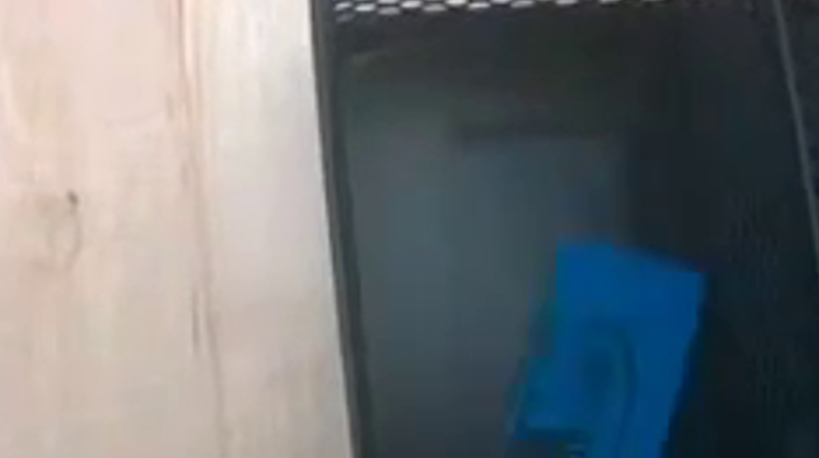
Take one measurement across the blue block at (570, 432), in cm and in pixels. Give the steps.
Real size ≈ 2.0 cm
Endpoints: (517, 419), (663, 455)
Size in the image = √((663 - 517)² + (455 - 419)²) = 150 px
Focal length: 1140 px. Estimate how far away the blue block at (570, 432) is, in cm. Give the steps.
Distance = focal length × real size / size in the image = 1140 × 2.0 / 150 = 15.2 cm
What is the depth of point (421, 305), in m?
0.15
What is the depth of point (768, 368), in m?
0.15
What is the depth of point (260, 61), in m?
0.15
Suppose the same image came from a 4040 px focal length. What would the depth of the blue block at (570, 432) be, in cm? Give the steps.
Distance = focal length × real size / size in the image = 4040 × 2.0 / 150 = 53.9 cm
